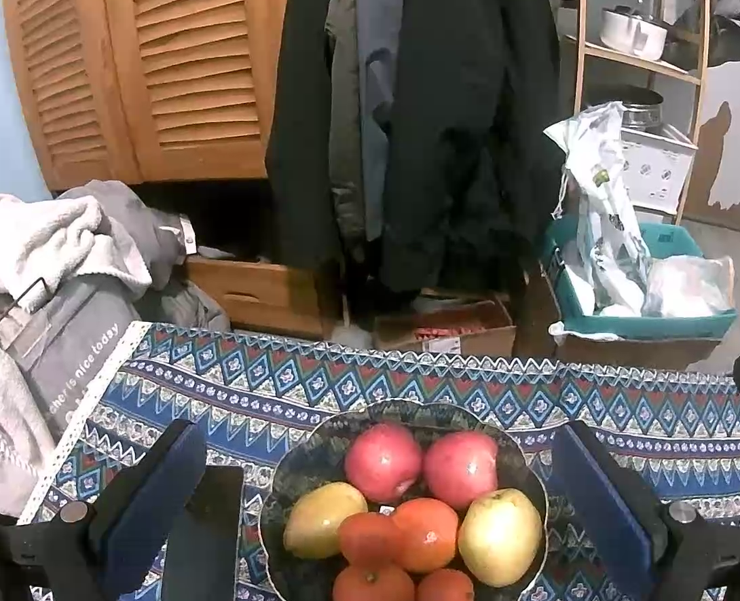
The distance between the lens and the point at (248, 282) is 91.5 centimetres.
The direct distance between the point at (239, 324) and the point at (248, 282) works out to 15.3 centimetres.
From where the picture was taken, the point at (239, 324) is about 101.4 centimetres away.
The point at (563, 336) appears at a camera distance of 57.8 centimetres.
